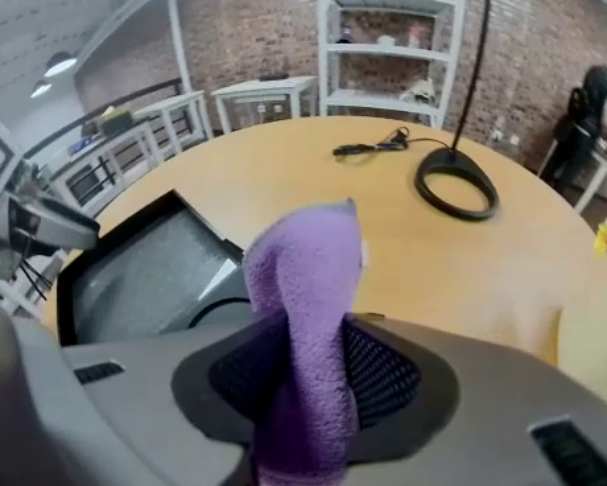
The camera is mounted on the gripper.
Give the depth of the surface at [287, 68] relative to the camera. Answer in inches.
Depth: 66.9 inches.
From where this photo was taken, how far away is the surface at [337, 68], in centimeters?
Looks like 151.9 centimeters.
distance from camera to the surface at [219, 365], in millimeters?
Maybe 62 millimeters.
